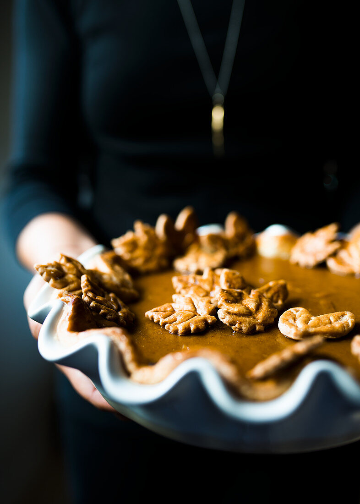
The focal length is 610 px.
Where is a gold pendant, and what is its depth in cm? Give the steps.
Pixel: (217, 129)
Edge pixels: (217, 105), (218, 156)
Apparent span = √((218 − 217)² + (156 − 105)²) = 51 px
Actual span ≈ 4.3 cm
Distance = focal length × actual span / apparent span = 610 × 4.3 / 51 = 51.4 cm
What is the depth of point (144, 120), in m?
0.509
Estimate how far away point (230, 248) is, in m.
0.427
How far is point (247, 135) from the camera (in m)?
0.513
